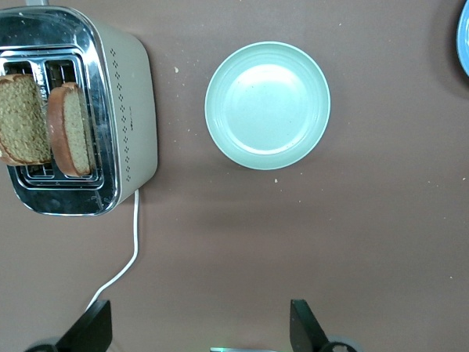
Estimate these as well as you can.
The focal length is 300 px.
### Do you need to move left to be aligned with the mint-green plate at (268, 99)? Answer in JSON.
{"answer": false}

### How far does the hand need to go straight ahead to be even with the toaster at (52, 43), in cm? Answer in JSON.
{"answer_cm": 18.9}

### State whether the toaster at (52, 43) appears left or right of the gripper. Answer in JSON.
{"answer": "left"}

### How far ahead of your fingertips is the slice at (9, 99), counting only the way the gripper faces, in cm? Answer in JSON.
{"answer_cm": 18.7}

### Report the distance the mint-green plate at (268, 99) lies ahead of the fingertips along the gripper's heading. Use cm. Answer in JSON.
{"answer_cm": 34.9}

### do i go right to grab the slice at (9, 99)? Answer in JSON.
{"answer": false}

